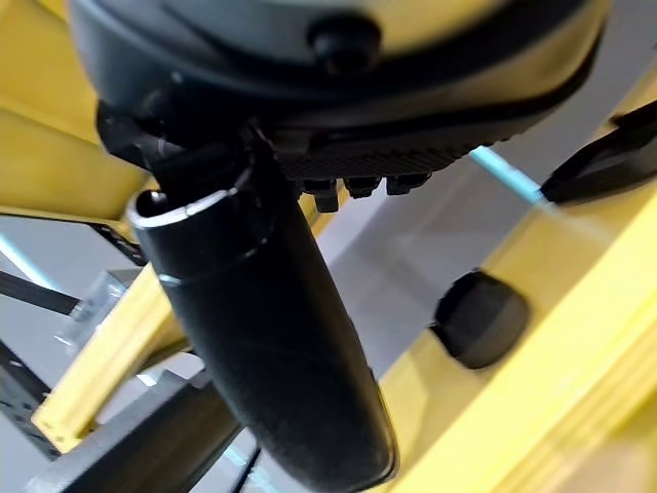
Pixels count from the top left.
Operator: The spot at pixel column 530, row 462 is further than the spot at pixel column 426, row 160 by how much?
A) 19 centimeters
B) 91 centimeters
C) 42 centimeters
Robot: A
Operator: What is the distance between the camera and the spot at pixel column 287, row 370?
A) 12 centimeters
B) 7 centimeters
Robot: B
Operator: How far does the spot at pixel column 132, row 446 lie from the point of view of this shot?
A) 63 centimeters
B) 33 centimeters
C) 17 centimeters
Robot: C
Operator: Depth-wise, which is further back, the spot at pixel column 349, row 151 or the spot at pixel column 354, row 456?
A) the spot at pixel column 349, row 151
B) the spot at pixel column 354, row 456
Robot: B
